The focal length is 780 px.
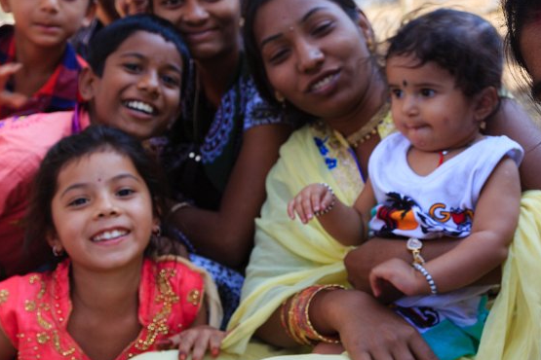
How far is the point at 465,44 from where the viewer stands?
2.12 metres

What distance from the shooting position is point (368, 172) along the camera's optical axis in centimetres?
228

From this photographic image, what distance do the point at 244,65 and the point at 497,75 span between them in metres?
1.06

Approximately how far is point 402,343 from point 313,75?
34.7 inches

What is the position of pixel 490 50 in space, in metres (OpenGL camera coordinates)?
(0.62, 0.37, -2.18)

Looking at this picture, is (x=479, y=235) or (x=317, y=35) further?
(x=317, y=35)

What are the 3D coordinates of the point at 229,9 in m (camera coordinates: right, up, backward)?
(-0.15, 0.64, -2.92)

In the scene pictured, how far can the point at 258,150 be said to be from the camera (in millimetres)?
2631

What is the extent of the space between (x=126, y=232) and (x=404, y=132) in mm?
856

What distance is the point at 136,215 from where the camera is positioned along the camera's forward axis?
2332 mm

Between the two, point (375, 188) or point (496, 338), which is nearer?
point (496, 338)

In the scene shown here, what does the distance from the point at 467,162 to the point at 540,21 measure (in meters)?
0.85

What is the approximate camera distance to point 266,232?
2462 mm

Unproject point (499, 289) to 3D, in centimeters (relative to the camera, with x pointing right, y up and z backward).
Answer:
(59, -28, -203)

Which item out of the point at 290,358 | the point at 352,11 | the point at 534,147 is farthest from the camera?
the point at 352,11

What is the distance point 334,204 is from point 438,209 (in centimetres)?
27

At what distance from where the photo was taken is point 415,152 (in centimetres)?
222

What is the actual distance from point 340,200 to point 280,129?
489 mm

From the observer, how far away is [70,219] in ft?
7.52

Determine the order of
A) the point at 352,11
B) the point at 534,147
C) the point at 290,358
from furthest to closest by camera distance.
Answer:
1. the point at 352,11
2. the point at 534,147
3. the point at 290,358

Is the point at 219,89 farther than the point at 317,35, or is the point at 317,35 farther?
the point at 219,89

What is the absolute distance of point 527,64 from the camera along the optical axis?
51.0 inches

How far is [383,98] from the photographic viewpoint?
98.6 inches
